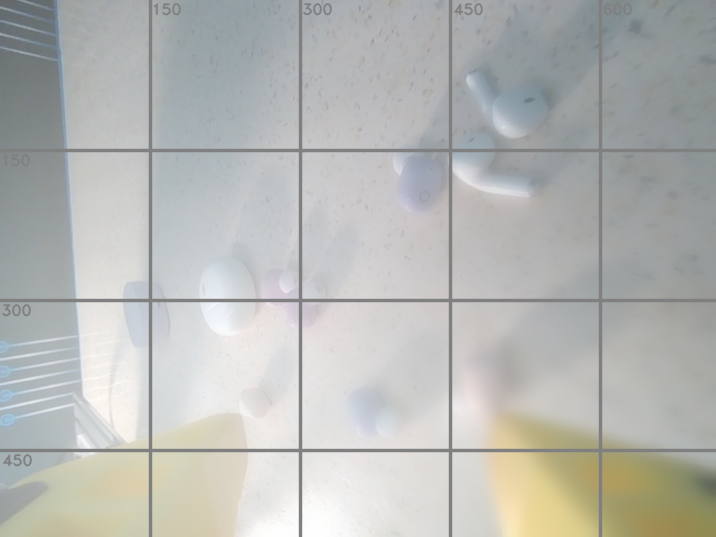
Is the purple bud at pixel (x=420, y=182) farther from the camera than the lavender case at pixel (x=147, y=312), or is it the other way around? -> The lavender case
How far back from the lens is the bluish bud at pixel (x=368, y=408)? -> 19.0 centimeters
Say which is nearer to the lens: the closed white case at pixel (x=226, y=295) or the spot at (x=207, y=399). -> The closed white case at pixel (x=226, y=295)
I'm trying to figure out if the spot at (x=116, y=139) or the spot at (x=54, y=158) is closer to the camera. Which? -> The spot at (x=116, y=139)
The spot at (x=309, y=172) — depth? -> 22.6 centimeters
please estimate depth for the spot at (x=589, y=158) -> 12.9 centimeters
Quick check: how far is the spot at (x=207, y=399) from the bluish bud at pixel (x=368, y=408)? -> 19.1 centimeters
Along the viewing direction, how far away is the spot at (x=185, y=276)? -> 34.8 centimeters
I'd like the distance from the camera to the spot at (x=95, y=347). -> 57.7 centimeters
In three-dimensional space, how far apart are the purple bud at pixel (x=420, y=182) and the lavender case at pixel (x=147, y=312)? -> 29.4 centimeters
